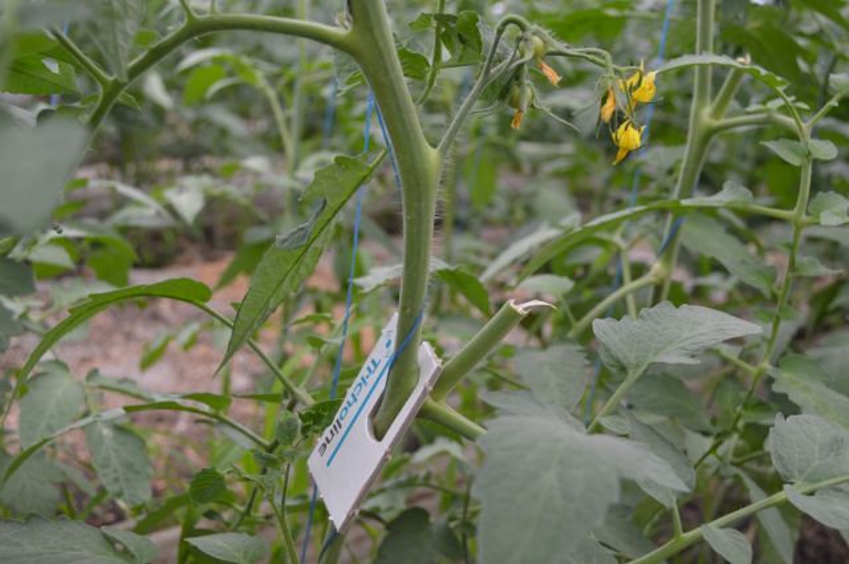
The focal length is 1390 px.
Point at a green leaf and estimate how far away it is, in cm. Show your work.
Pixel: (596, 226)
Opposite edges: (484, 271), (736, 191)
Size in pixels = sqrt((736 - 484)**2 + (271 - 191)**2) = 264 px
Physical size ~ 15.0 cm
Distance = focal length * physical size / size in pixels = 1390 * 15.0 / 264 = 79.0 cm
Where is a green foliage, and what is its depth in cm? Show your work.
Pixel: (299, 247)
Opposite edges: (222, 364), (362, 157)
Size in pixels = sqrt((362 - 222)**2 + (364 - 157)**2) = 250 px
Physical size ~ 10.9 cm
Distance = focal length * physical size / size in pixels = 1390 * 10.9 / 250 = 60.6 cm
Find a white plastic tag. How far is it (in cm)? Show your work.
Pixel: (356, 435)
Opposite edges: (332, 520), (395, 313)
Size in pixels = sqrt((395 - 332)**2 + (520 - 313)**2) = 216 px
Physical size ~ 9.8 cm
Distance = focal length * physical size / size in pixels = 1390 * 9.8 / 216 = 63.1 cm
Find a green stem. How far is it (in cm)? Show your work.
Pixel: (476, 86)
Opposite edges: (441, 158), (515, 16)
Size in pixels = sqrt((515 - 441)**2 + (158 - 16)**2) = 160 px
Physical size ~ 6.6 cm
Distance = focal length * physical size / size in pixels = 1390 * 6.6 / 160 = 57.3 cm
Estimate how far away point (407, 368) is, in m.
0.613
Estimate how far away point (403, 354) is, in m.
0.611
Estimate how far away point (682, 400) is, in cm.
76.2
